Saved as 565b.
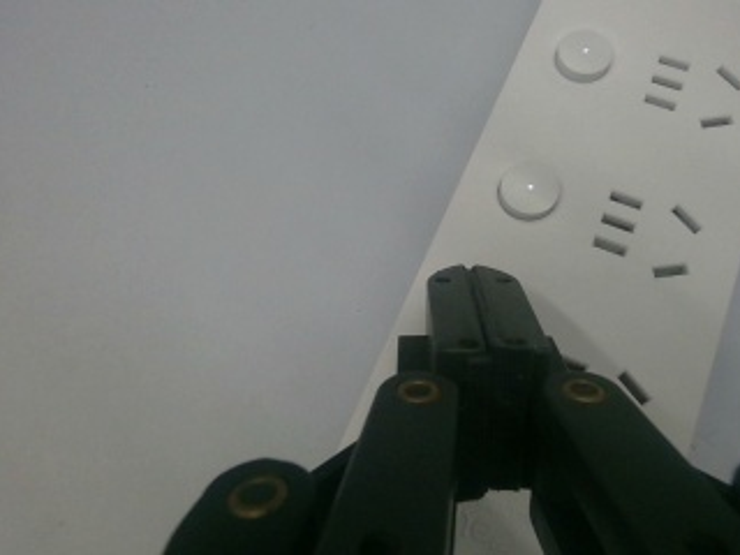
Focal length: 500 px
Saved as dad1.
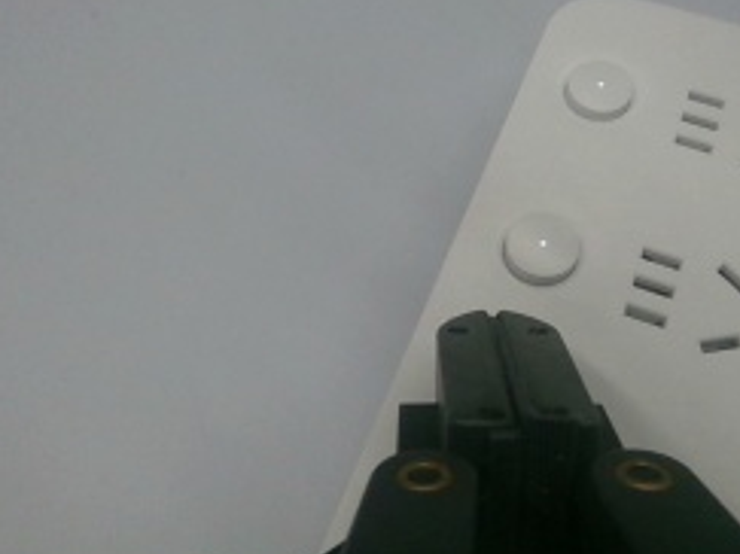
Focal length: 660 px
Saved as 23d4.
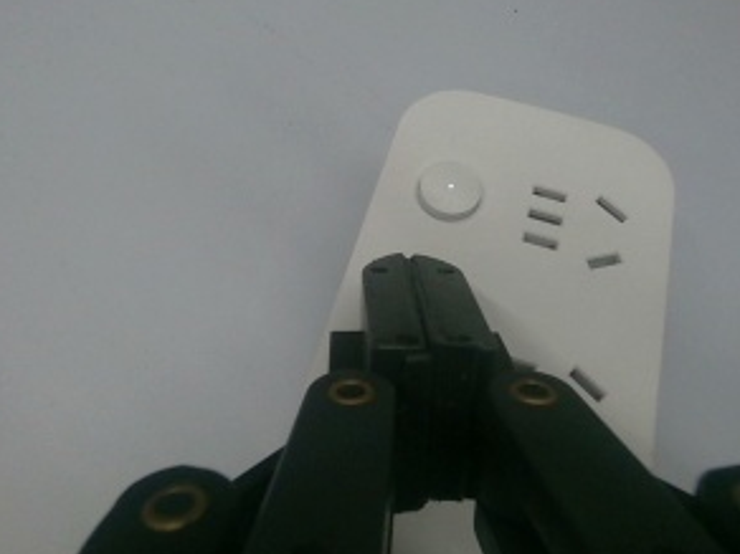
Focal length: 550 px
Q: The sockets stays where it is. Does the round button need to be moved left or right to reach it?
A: right
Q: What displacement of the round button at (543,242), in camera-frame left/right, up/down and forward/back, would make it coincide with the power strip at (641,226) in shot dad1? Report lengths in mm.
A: right by 20 / up by 3 / forward by 4
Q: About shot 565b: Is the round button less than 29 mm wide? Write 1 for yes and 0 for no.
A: 1
